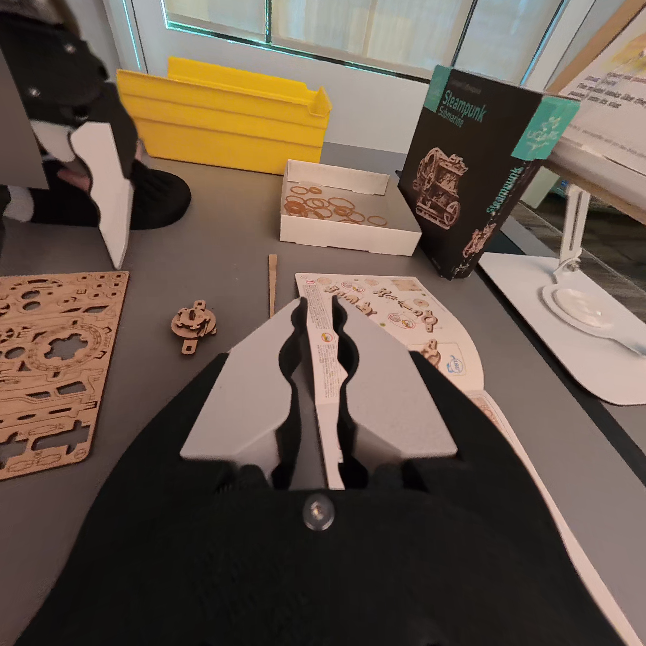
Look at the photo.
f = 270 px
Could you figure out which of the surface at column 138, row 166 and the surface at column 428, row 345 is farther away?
surface at column 138, row 166
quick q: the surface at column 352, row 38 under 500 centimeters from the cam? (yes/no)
Yes
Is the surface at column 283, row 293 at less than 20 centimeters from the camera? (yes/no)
No
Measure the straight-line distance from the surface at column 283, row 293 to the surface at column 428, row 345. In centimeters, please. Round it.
14
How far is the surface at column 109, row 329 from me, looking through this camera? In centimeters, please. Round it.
20
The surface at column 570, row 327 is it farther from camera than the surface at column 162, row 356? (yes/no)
Yes
